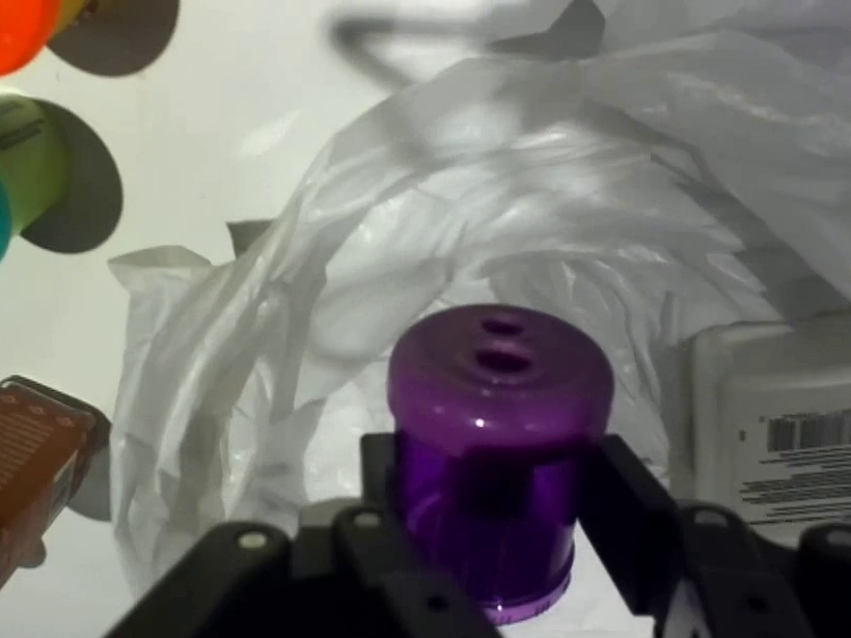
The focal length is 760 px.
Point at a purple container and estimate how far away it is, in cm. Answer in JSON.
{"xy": [498, 456], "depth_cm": 14.2}
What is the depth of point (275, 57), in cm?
22.1
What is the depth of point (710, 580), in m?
0.101
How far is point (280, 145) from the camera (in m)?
0.235
